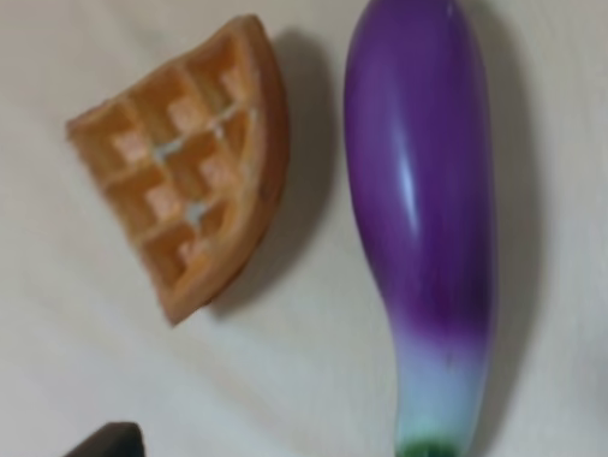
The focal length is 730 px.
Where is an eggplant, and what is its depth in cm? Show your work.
Pixel: (417, 122)
Endpoints: (366, 259), (495, 249)
Apparent size = √((495 − 366)² + (259 − 249)²) = 129 px
Real size ≈ 4.3 cm
Depth = focal length × real size / apparent size = 730 × 4.3 / 129 = 24.3 cm
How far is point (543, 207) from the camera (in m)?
0.28
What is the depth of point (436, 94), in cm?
22.6
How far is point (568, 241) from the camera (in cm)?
27.7
